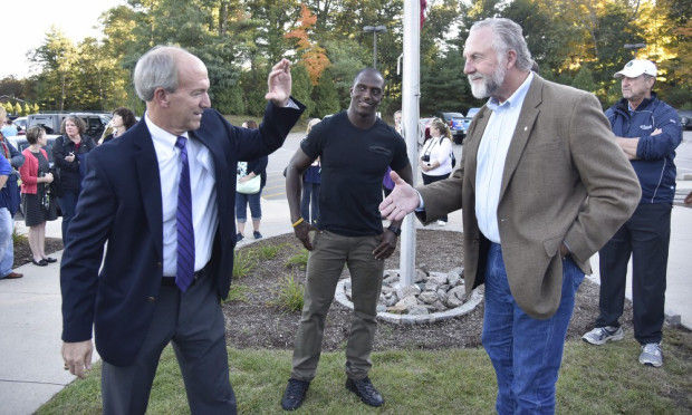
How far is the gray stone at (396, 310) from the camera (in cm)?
518.0
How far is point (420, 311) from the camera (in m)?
5.12
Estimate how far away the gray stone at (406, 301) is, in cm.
528.1
